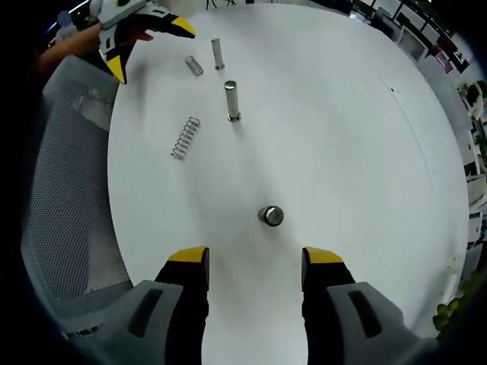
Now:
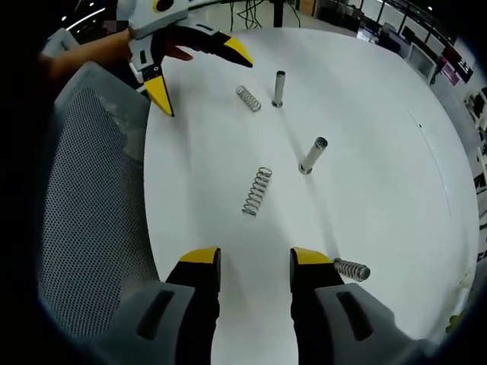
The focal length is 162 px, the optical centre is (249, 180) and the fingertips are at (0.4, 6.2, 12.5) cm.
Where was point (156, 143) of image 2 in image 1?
[120, 111]
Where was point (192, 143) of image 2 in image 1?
[147, 107]
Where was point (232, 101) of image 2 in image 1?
[182, 69]
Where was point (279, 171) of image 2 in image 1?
[210, 123]
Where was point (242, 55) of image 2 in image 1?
[186, 29]
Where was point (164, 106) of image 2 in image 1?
[119, 77]
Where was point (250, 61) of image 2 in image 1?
[193, 33]
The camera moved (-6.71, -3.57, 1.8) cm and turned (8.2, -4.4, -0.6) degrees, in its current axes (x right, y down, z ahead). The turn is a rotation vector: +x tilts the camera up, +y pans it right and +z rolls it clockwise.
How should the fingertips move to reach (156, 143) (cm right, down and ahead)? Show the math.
Same point in image 1: (120, 111)
Lens distortion: too large to triangulate
Depth: about 20.7 cm
Right of the camera: about -13.8 cm
Down from the camera: about -5.6 cm
From the fingertips = (right, down, depth) - fingertips = (-13.8, -5.6, 20.7) - (0.4, 6.2, 12.5) = (-14.2, -11.8, 8.2) cm
Between the fingers? no
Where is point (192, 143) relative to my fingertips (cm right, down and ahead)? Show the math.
Same point in image 1: (147, 107)
Lens distortion: too large to triangulate
Depth: about 20.1 cm
Right of the camera: about -7.5 cm
Down from the camera: about -5.0 cm
From the fingertips = (right, down, depth) - fingertips = (-7.5, -5.0, 20.1) - (0.4, 6.2, 12.5) = (-7.9, -11.2, 7.6) cm
Between the fingers? no
